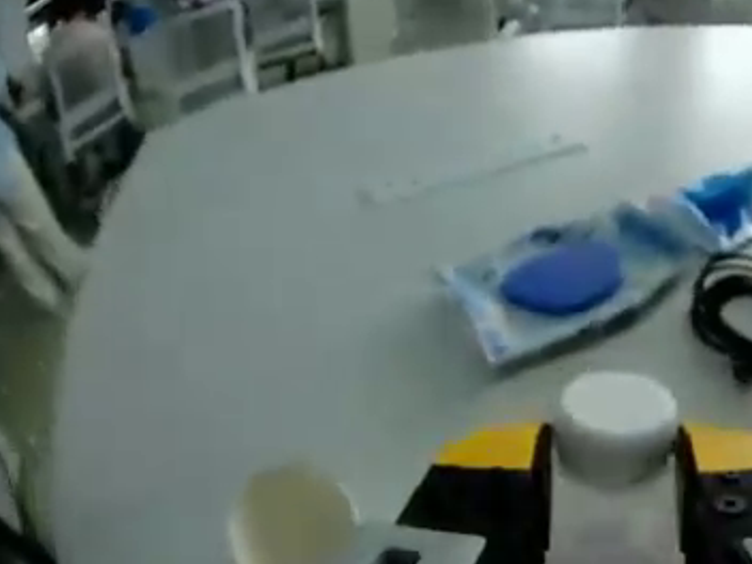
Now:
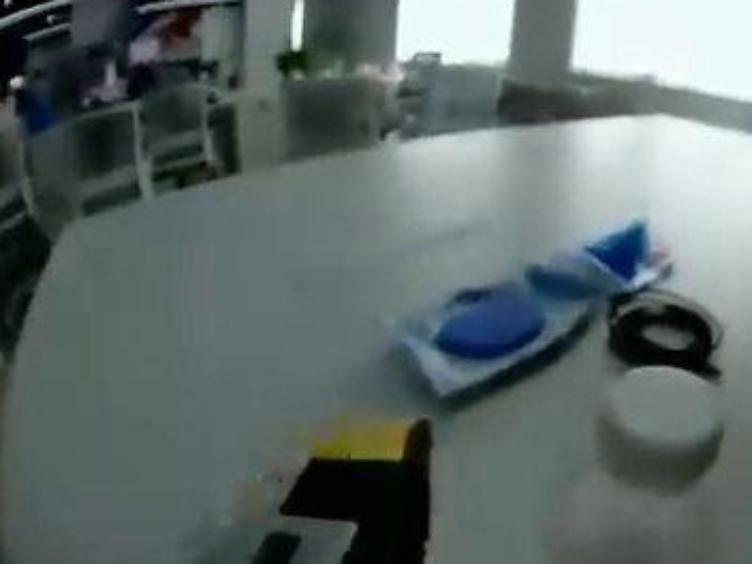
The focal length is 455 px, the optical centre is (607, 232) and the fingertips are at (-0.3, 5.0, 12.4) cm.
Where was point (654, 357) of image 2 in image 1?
[731, 344]
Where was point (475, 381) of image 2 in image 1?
[532, 348]
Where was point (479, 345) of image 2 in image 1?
[545, 302]
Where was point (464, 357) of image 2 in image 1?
[527, 313]
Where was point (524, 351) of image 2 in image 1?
[594, 315]
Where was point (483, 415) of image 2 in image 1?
[530, 384]
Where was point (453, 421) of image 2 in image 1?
[496, 389]
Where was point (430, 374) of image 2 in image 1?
[482, 337]
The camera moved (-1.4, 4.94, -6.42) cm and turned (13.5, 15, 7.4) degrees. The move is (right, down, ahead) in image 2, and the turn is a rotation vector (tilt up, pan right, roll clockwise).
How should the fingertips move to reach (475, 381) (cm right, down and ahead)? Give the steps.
In image 1: (532, 348)
Lens distortion: small
With the camera's turn undone = (532, 348) rotated by (-13.5, -15, -7.4) degrees = (413, 508)
Disparity in y = 508 − 381 = 127 px
Pixels from centre = 508 − 232 = 276 px
Depth = (focal length × move down − pixels from centre × move ahead) / disparity = (455 × 4.94 − 276 × (-6.42)) / 127 = (2247.7 − (-1771.92)) / 127 = 4019.62 / 127 = 31.7 cm
Right of the camera ≈ -9.9 cm
Down from the camera ≈ 11.1 cm
Offset = (right, down, depth) − fingertips = (-9.9, 11.1, 31.7) − (-0.3, 5.0, 12.4) = (-9.6, 6.1, 19.3) cm
If I closed now, would that point be between the fingertips? no
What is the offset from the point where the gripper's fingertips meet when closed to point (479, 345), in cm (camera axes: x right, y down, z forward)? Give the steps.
In image 1: (545, 302)
Lens distortion: small
With the camera's turn undone = (545, 302) rotated by (-13.5, -15, -7.4) degrees = (425, 446)
Disparity in y = 446 − 345 = 101 px
Pixels from centre = 446 − 232 = 214 px
Depth = (focal length × move down − pixels from centre × move ahead) / disparity = (455 × 4.94 − 214 × (-6.42)) / 101 = (2247.7 − (-1373.88)) / 101 = 3621.58 / 101 = 35.9 cm
Right of the camera ≈ -10.6 cm
Down from the camera ≈ 9.3 cm
Offset = (right, down, depth) − fingertips = (-10.6, 9.3, 35.9) − (-0.3, 5.0, 12.4) = (-10.3, 4.3, 23.5) cm
If I closed now, would that point be between the fingertips? no
